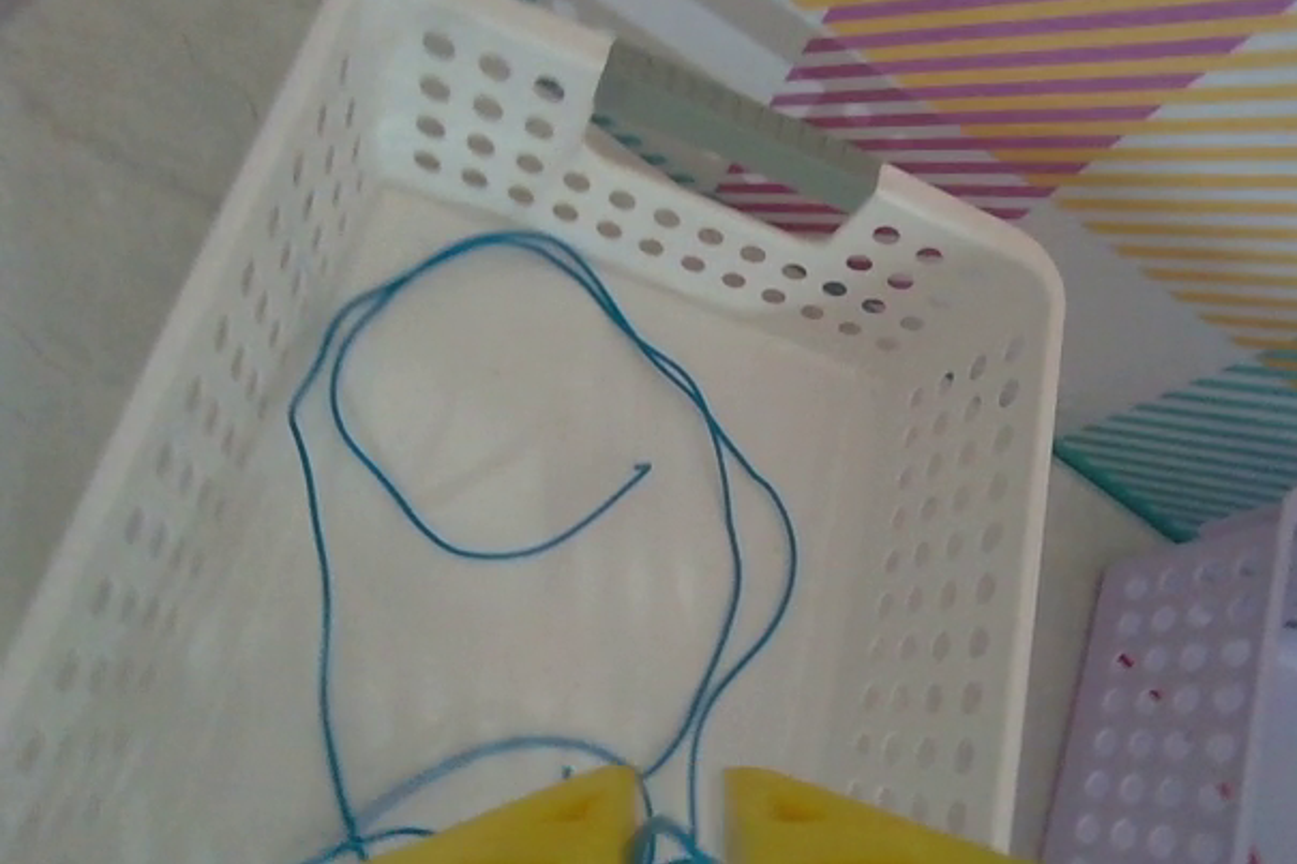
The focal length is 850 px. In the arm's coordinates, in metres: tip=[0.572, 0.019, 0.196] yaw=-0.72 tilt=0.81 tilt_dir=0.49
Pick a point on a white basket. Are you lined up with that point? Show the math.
White basket: pixel (955, 494)
Spot straight below the gripper: (483, 775)
Gap right in the image: about 0.127 m
Gap up in the image: about 0.078 m
Image right, in the arm's axes = (cos(yaw), sin(yaw)) = (cos(-0.72), sin(-0.72)) = (0.752, -0.659)
Image up, in the arm's axes = (-sin(yaw), cos(yaw)) = (0.659, 0.752)
Move = gap right * image right + gap up * image up = 0.127 * (0.752, -0.659) + 0.078 * (0.659, 0.752) = (0.147, -0.025) m
Goal = tip + move = (0.572, 0.019) + (0.147, -0.025) = (0.719, -0.006) m
Distance to move = sqrt(0.147^2 + (-0.025)^2) = 0.149 m
Lined up (within 0.02 m)? 0.149 >= 0.02, so no
